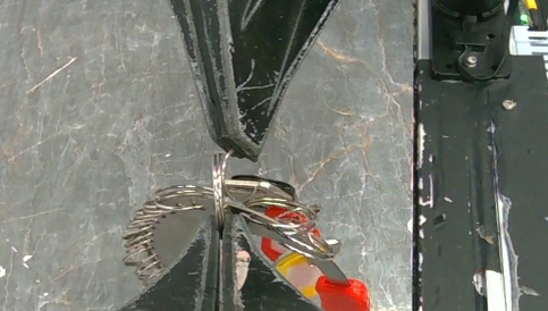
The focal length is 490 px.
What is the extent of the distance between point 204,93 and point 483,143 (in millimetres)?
359

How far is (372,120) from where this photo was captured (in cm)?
46.6

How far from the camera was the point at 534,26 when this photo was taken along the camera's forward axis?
0.509 meters

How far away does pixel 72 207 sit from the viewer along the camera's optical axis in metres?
0.444

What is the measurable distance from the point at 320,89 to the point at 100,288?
27.6cm

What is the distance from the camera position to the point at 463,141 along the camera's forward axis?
1.459 feet

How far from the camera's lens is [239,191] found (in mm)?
142

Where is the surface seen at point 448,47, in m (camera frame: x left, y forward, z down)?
(-0.167, 0.490, -0.104)

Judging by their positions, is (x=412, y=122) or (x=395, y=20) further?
(x=395, y=20)

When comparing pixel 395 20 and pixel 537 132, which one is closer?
pixel 537 132

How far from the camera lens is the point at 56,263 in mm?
415

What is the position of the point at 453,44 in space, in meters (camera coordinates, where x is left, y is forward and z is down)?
(-0.170, 0.489, -0.106)

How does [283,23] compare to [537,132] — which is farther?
[537,132]

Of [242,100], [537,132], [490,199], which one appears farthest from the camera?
[537,132]

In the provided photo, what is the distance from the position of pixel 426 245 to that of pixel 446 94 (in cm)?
15.3

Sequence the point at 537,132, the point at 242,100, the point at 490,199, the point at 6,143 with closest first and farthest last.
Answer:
1. the point at 242,100
2. the point at 490,199
3. the point at 537,132
4. the point at 6,143

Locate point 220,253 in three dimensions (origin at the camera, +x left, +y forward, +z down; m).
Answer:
(0.012, 0.112, 0.023)

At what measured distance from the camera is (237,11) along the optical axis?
0.470 ft

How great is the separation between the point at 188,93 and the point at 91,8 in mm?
200

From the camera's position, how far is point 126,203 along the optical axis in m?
0.441

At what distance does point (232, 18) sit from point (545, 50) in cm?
44.3

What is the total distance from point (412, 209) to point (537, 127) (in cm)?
13.3

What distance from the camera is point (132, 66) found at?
531 millimetres
